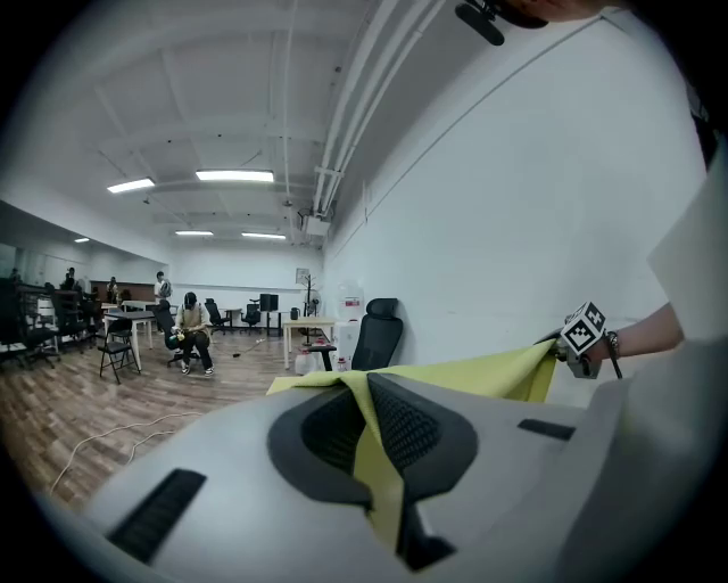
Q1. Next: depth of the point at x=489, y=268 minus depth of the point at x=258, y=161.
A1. -1.72 metres.

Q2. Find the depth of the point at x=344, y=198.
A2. The camera is 3.16 metres from the point at x=344, y=198.

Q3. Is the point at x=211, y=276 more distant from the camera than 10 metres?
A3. Nope.

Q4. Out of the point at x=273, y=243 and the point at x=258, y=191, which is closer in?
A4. The point at x=258, y=191 sits closer.

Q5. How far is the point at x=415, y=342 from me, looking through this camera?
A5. I'd estimate 1.09 metres.

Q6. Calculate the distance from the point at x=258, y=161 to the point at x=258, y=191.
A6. It comes to 0.78 metres.

